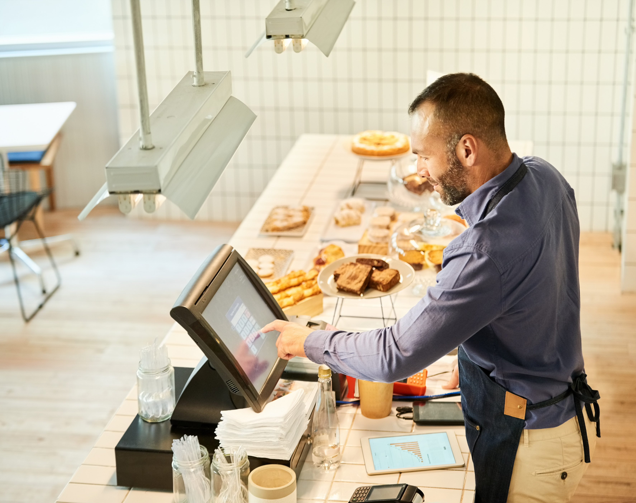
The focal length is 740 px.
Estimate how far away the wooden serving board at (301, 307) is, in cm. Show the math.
Endpoints: (283, 310), (323, 295)
True span: about 15.9 cm
Span in pixels = sqrt((323 - 283)^2 + (310 - 295)^2) = 43 px
Distance = focal length * true span / span in pixels = 740 * 15.9 / 43 = 273.6 cm
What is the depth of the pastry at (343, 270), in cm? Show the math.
Endpoints: (334, 281), (354, 262)
True span: about 9.3 cm
Span in pixels = sqrt((354 - 334)^2 + (281 - 262)^2) = 28 px
Distance = focal length * true span / span in pixels = 740 * 9.3 / 28 = 245.8 cm
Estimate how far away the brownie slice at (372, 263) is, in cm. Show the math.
Endpoints: (355, 262), (388, 265)
True span: about 11.2 cm
Span in pixels = sqrt((388 - 355)^2 + (265 - 262)^2) = 33 px
Distance = focal length * true span / span in pixels = 740 * 11.2 / 33 = 251.2 cm
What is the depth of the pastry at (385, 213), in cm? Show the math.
Endpoints: (374, 210), (396, 217)
True span: about 11.0 cm
Span in pixels = sqrt((396 - 374)^2 + (217 - 210)^2) = 23 px
Distance = focal length * true span / span in pixels = 740 * 11.0 / 23 = 353.9 cm
